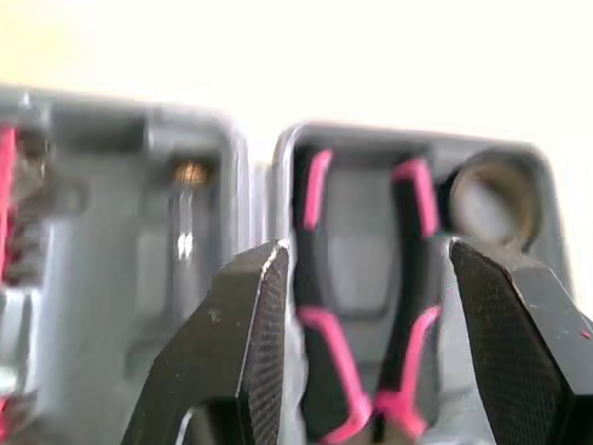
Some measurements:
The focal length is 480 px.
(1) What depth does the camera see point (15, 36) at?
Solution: 17.2 centimetres
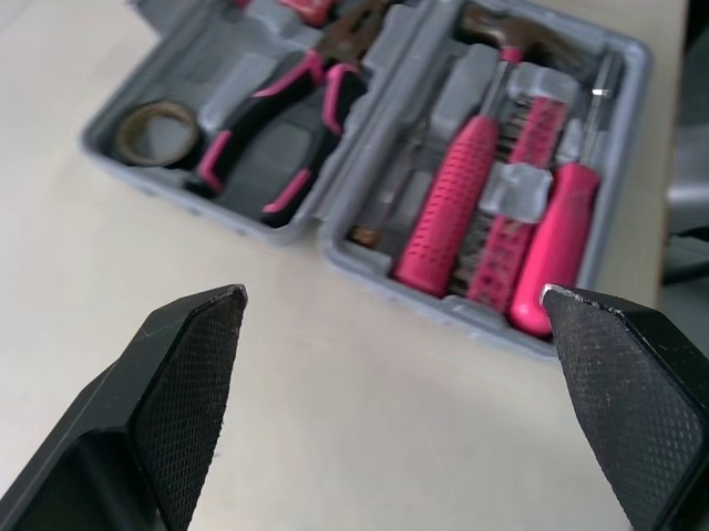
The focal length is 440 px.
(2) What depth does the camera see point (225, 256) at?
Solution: 21.0 centimetres
